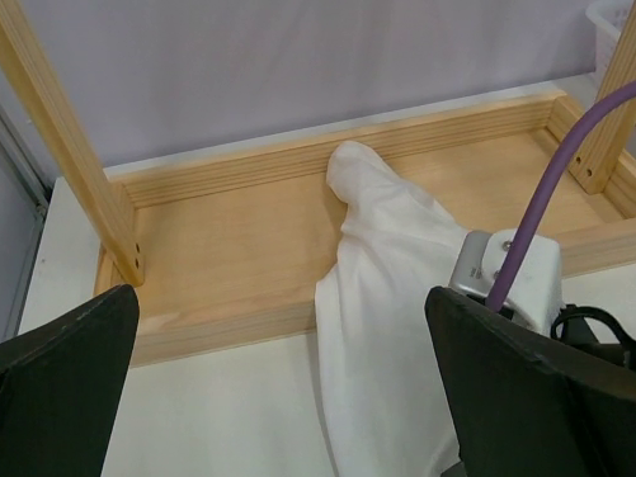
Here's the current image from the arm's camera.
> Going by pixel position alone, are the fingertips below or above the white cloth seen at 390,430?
above
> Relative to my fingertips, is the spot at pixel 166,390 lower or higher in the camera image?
lower
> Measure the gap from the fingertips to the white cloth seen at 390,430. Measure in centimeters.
27.4 cm
